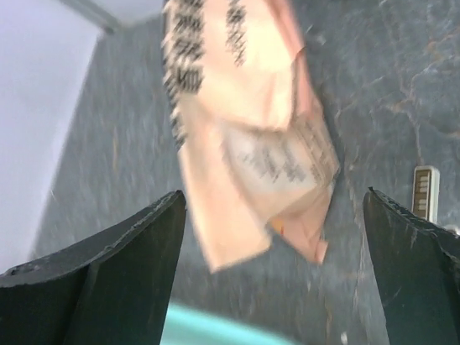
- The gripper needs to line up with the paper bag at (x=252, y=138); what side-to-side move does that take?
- 1.8 cm to the left
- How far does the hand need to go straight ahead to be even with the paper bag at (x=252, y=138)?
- 10.4 cm
